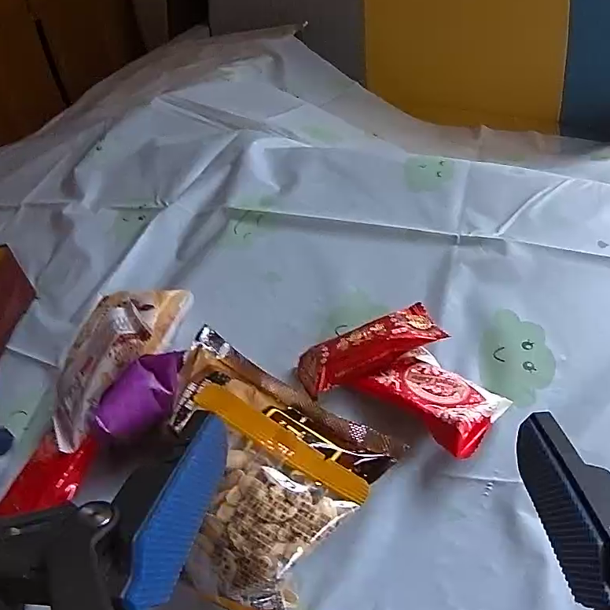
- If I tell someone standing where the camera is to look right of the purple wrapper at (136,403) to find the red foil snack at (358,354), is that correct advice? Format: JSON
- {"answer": "yes"}
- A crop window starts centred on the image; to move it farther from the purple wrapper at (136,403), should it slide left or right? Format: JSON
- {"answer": "right"}
